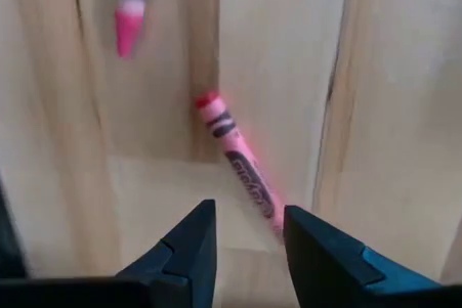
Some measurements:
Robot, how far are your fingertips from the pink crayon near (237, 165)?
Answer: Approximately 2 cm.
